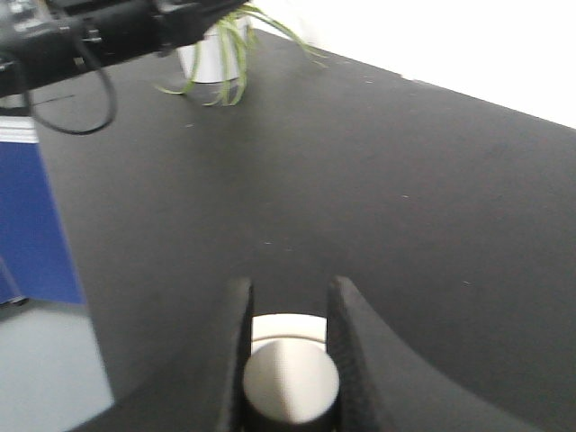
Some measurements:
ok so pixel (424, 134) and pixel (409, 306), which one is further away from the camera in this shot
pixel (424, 134)
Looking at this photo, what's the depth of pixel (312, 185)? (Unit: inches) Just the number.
24.7
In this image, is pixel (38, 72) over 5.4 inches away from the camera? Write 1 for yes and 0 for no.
1
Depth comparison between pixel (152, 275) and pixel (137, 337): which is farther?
pixel (152, 275)
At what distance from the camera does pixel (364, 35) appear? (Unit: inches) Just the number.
42.5
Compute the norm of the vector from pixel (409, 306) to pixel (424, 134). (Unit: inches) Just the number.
15.9
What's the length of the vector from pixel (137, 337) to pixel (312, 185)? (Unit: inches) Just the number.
12.3
